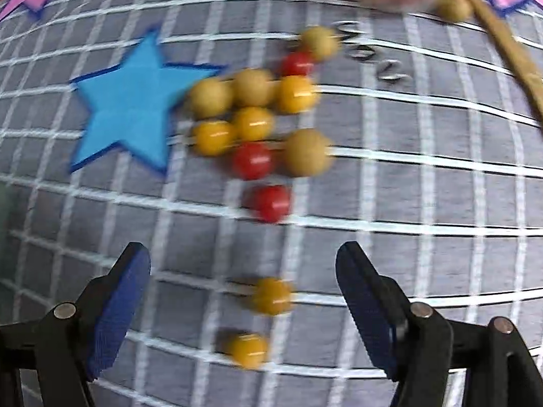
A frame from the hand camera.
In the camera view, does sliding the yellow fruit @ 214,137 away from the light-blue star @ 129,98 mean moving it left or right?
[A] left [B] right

B

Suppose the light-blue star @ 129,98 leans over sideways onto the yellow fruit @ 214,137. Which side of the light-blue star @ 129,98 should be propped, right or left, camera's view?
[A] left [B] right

B

